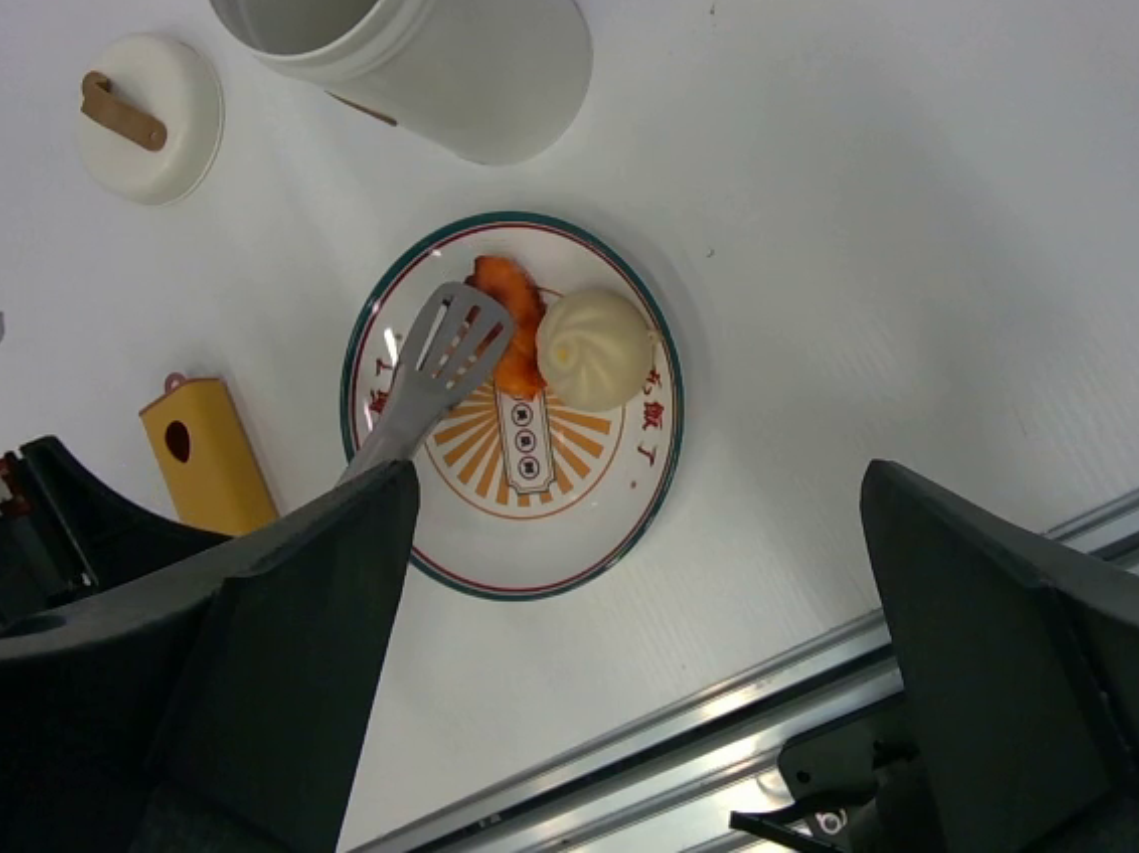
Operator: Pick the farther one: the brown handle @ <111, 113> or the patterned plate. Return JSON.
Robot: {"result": "brown handle"}
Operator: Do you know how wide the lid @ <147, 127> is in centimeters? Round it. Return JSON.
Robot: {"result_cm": 8}
